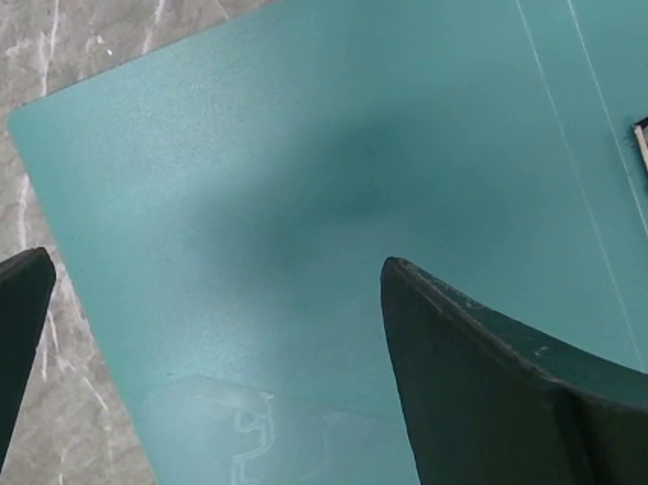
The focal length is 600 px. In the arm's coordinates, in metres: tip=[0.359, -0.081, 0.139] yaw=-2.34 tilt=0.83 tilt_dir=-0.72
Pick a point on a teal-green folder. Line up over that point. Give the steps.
Teal-green folder: pixel (431, 109)
Spot straight below the gripper: (240, 223)
Error right in the image: about 0.085 m
Error up in the image: about 0.052 m
Image right, in the arm's axes = (cos(yaw), sin(yaw)) = (cos(-2.34), sin(-2.34)) = (-0.696, -0.718)
Image up, in the arm's axes = (-sin(yaw), cos(yaw)) = (0.718, -0.696)
Move = error right * image right + error up * image up = 0.085 * (-0.696, -0.718) + 0.052 * (0.718, -0.696) = (-0.022, -0.097) m
New position = tip + move = (0.359, -0.081) + (-0.022, -0.097) = (0.337, -0.178) m
Length of the move = sqrt((-0.022)^2 + (-0.097)^2) = 0.099 m
Lined up before the move (within 0.02 m)? 0.099 >= 0.02, so no
